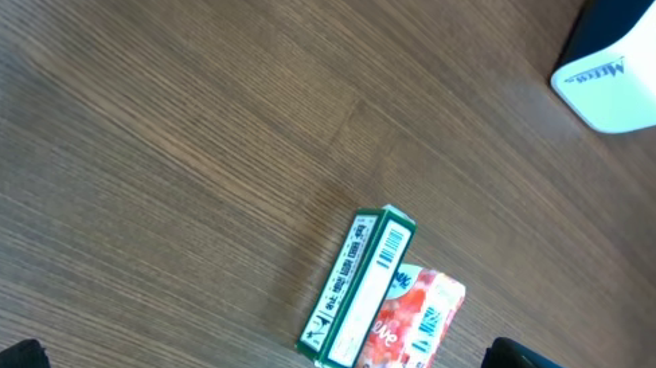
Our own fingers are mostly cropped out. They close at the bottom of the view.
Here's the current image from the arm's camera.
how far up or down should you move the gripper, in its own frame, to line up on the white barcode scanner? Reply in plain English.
The vertical component of the white barcode scanner's offset from the gripper axis, in the wrist image, is 2.0 cm up.
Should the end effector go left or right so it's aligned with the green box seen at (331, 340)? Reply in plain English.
In the photo, the green box is found to the right of the gripper.
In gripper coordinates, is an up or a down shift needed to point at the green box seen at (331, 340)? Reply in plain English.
To aim directly at the green box seen at (331, 340), the end effector must shift, in its own frame, down.
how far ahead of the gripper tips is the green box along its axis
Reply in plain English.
To be level with the green box, the gripper must still advance 11.0 cm.
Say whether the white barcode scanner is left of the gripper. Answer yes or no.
no
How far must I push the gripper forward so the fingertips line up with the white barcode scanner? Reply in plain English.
Along where the gripper points, the separation between its tips and the white barcode scanner is 24.6 cm.
